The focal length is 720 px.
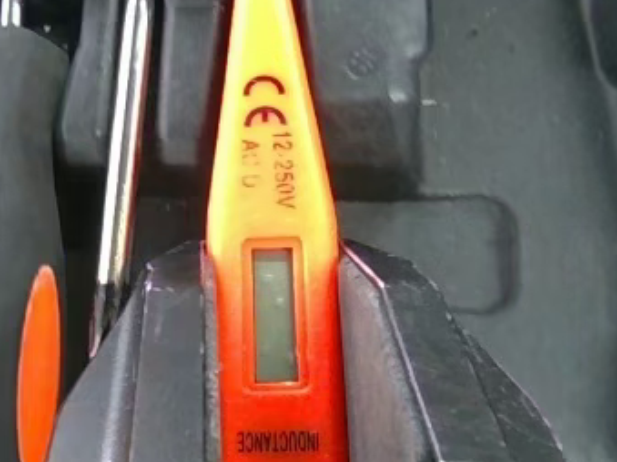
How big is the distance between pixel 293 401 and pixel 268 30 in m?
0.052

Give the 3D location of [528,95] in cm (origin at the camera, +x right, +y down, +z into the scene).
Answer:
(3.6, -2.3, 12.6)

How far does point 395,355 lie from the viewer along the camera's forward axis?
70 millimetres

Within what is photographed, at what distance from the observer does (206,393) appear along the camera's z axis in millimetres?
64

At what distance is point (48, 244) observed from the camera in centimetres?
10.5

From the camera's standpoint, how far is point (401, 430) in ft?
0.215

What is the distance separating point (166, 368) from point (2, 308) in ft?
0.144

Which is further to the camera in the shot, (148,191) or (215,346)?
(148,191)

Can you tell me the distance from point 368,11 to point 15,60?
55 millimetres

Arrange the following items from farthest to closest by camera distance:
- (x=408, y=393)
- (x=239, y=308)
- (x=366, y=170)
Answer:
(x=366, y=170) > (x=239, y=308) > (x=408, y=393)

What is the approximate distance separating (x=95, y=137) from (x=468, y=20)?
6.7 cm

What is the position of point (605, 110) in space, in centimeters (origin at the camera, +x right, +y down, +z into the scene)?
(4.8, -2.0, 12.6)

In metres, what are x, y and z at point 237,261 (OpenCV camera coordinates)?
(-0.009, 0.004, 0.090)

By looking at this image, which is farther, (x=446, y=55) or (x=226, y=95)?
(x=446, y=55)

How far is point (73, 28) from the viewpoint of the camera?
0.117 m

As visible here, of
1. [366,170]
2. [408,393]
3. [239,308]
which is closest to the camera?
[408,393]

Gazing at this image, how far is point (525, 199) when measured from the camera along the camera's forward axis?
122 mm

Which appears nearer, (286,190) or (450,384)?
(450,384)

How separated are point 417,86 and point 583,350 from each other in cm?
4.9

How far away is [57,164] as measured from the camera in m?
0.110

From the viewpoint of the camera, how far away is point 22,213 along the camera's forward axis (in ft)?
0.340

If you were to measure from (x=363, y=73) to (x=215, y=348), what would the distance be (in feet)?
0.172

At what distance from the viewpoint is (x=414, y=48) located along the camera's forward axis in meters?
0.109
